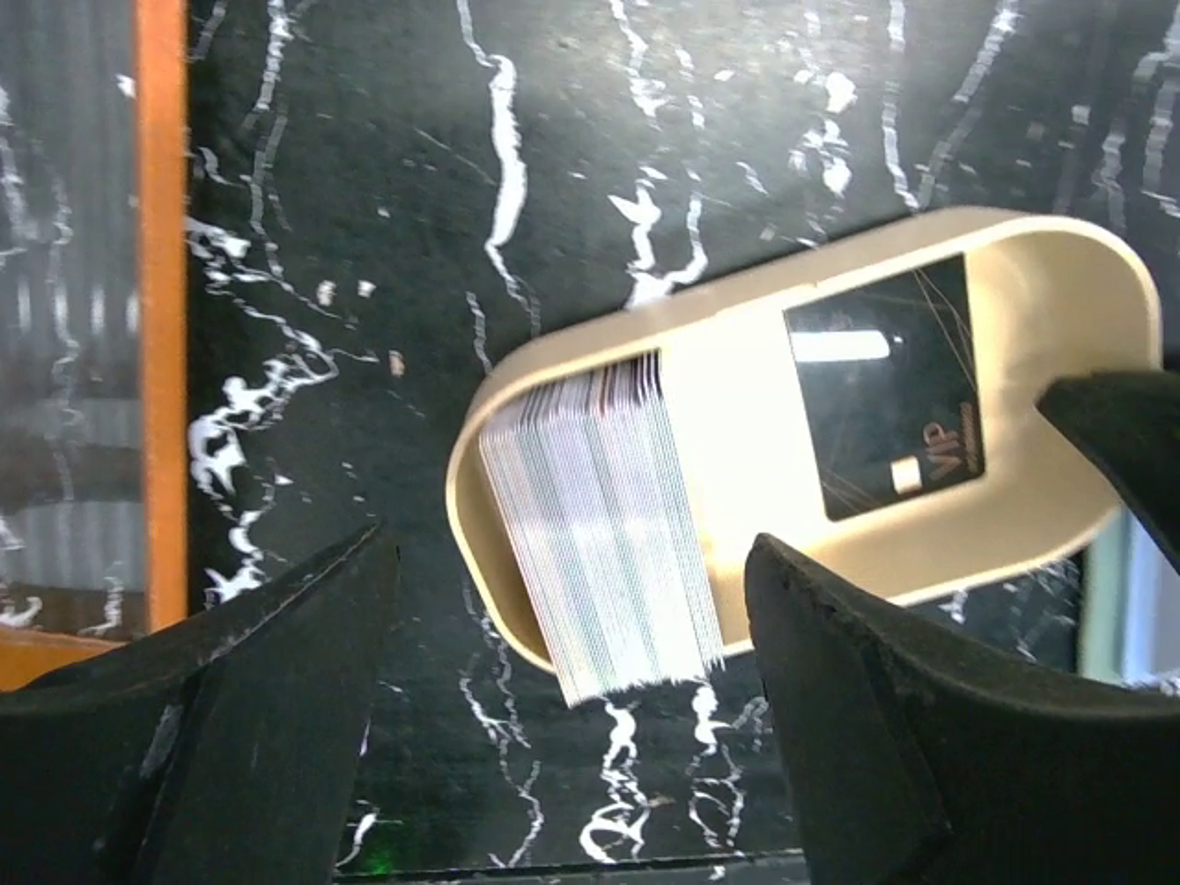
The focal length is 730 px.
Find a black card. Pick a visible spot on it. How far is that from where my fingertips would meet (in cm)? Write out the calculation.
Where the fingertips would meet: at (567, 540), depth: about 14.9 cm
Black card: at (882, 351), depth: about 22.1 cm
Ahead = object depth - fingertip depth = 22.1 - 14.9 = 7.2 cm
Right of the fingertips: about 9.5 cm
Down from the fingertips: about -4.8 cm
Distance = sqrt(ahead^2 + right^2 + down^2) = sqrt(7.2^2 + 9.5^2 + (-4.8)^2) = 12.9 cm
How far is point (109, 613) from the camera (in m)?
0.254
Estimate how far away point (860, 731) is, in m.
0.087
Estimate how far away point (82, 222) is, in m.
0.200
